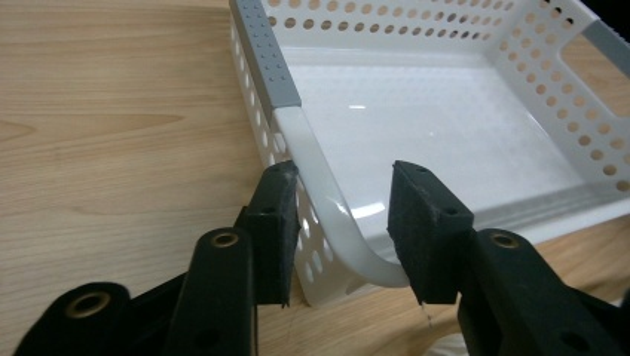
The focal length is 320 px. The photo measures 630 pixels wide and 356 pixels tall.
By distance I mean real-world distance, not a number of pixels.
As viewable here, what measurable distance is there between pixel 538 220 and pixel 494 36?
190 mm

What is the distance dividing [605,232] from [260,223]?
292 mm

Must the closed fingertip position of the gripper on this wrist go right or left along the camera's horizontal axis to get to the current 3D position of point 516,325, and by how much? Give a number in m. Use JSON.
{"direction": "right", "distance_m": 0.023}

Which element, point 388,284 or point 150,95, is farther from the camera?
point 150,95

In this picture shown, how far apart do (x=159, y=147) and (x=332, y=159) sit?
0.103 metres

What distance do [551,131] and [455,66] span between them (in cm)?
10.5

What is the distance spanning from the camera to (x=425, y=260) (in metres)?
0.080

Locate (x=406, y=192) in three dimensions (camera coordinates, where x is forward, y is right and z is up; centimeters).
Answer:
(9.3, 2.6, -0.4)

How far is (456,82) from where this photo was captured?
29.7 centimetres

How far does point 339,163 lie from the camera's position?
211 millimetres

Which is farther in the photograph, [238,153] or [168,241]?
[238,153]

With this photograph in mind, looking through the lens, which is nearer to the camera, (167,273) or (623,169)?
(167,273)

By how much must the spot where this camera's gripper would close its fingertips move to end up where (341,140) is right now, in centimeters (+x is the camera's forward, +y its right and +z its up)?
(10.9, 0.8, 3.4)

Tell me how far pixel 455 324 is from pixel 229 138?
165 mm

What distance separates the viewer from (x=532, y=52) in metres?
0.298

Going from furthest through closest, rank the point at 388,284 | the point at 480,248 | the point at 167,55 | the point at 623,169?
the point at 623,169 > the point at 167,55 > the point at 388,284 > the point at 480,248

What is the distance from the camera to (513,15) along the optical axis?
302 mm

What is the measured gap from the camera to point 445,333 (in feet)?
0.552

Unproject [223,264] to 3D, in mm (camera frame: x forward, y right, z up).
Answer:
(63, -18, -17)

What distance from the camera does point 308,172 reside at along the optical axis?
10.2cm

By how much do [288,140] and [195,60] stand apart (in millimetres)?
152

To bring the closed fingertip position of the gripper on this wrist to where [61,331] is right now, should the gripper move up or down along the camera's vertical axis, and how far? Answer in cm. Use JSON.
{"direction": "down", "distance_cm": 1.7}

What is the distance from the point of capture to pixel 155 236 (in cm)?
15.4

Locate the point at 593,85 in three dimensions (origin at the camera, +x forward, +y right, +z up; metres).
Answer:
(0.382, 0.333, 0.111)

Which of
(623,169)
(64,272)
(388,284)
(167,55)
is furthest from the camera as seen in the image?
(623,169)

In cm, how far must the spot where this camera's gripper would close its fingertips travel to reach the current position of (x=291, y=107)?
4.0

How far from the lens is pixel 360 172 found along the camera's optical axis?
21.2cm
